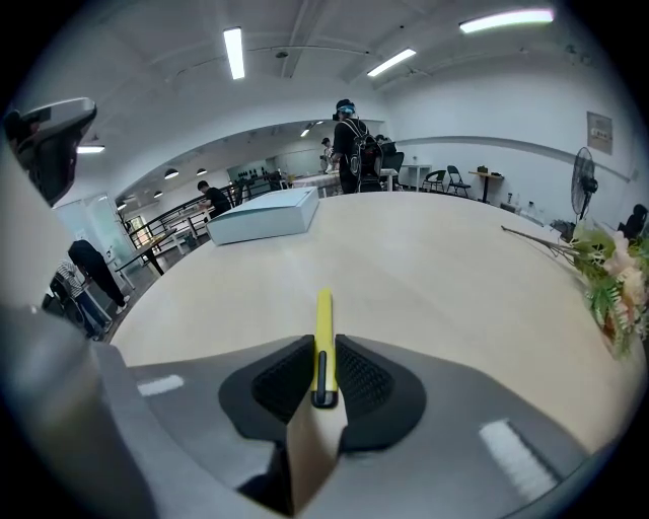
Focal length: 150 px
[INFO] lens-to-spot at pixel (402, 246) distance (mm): 227
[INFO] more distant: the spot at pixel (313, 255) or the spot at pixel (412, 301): spot at pixel (313, 255)
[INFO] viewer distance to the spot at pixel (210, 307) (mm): 169
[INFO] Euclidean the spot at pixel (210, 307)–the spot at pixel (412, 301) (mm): 241
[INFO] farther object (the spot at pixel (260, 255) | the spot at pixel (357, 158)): spot at pixel (357, 158)
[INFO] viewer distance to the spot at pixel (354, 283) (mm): 175
